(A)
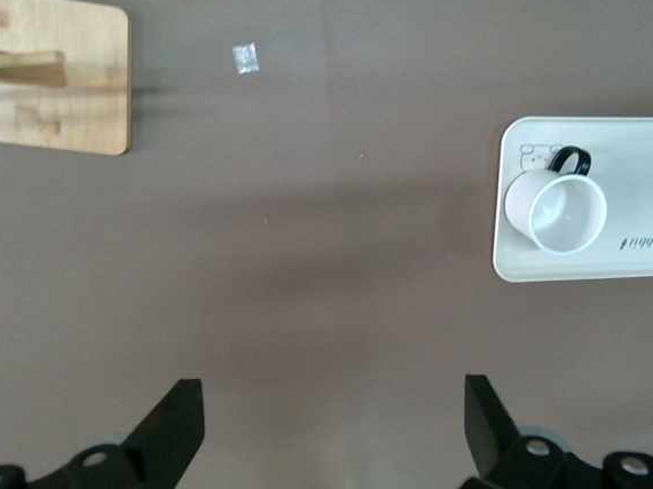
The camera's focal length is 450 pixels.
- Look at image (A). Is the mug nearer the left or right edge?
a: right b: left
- a
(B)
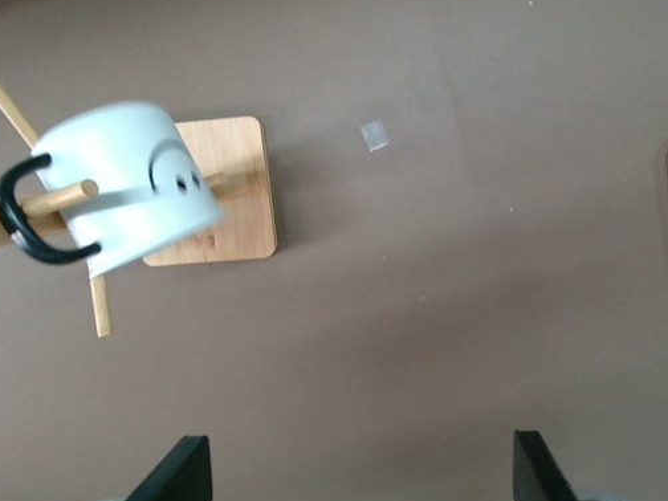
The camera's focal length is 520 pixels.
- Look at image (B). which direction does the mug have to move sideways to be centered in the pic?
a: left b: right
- b
